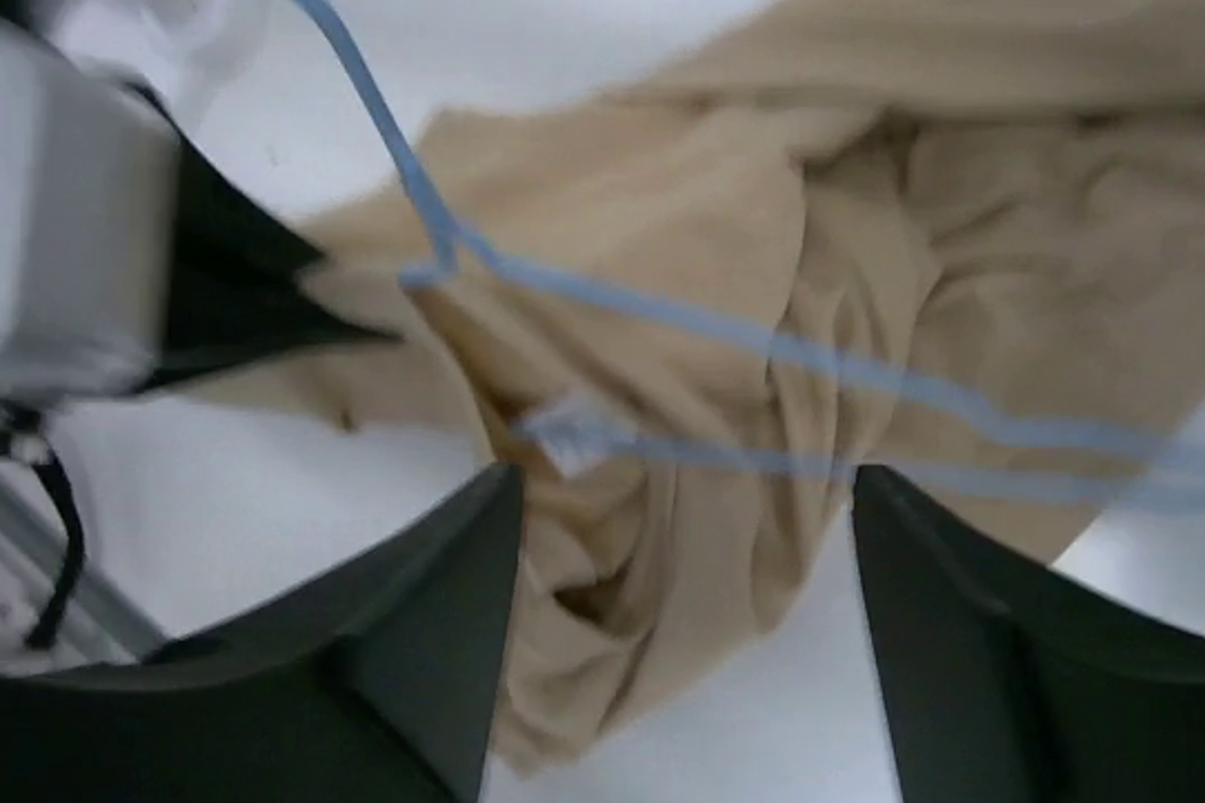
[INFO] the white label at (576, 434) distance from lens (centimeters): 32.3
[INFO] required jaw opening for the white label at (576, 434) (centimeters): 3.0
